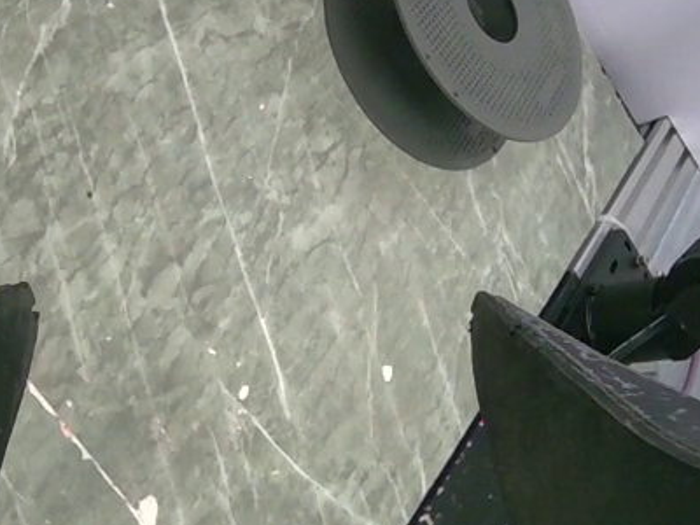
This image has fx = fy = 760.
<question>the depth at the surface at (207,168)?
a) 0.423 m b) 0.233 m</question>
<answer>a</answer>
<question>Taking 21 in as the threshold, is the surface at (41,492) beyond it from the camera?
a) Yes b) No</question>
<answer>b</answer>
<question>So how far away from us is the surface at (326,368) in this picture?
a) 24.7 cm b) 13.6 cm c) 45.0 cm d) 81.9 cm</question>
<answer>c</answer>
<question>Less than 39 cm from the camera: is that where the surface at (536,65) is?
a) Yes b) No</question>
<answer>b</answer>
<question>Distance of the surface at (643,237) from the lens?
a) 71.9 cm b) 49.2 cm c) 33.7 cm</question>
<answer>a</answer>
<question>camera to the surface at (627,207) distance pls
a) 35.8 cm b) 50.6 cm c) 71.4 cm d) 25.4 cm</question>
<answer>c</answer>
